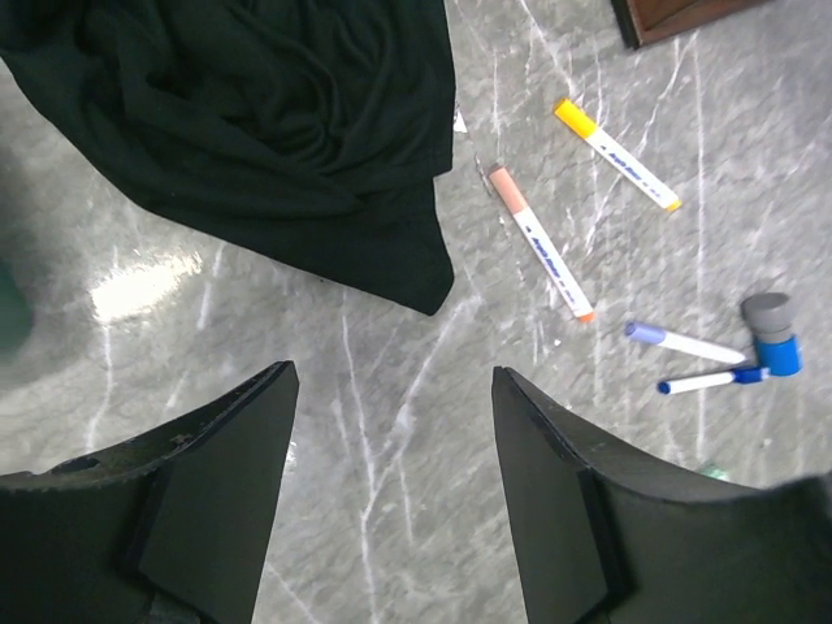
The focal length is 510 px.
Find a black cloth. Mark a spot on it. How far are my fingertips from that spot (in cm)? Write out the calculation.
Where the fingertips would meet: at (394, 375), depth ≈ 14.9 cm
Black cloth: at (281, 126), depth ≈ 24.9 cm
Ahead = object depth − fingertip depth = 24.9 − 14.9 = 10.0 cm
Right of the fingertips ≈ -5.9 cm
Down from the fingertips ≈ -11.0 cm
Distance = √(ahead² + right² + down²) = √(10.0² + (-5.9)² + (-11.0)²) = 16.0 cm
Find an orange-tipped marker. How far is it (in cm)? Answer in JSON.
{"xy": [501, 178], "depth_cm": 32.2}
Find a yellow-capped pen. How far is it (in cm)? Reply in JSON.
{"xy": [567, 111], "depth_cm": 33.9}
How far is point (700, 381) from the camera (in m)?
0.400
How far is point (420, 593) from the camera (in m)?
0.327
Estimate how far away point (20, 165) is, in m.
0.238
